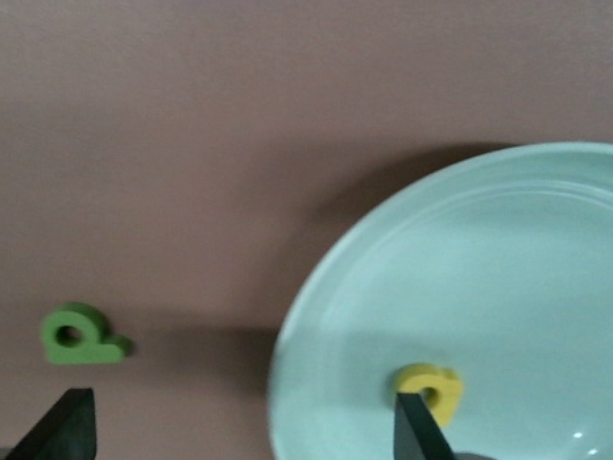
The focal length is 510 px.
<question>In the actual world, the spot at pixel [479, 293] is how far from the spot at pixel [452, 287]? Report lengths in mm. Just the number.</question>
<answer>11</answer>
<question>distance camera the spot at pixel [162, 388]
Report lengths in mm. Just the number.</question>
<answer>220</answer>
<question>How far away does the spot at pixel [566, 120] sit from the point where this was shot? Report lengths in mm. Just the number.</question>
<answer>191</answer>
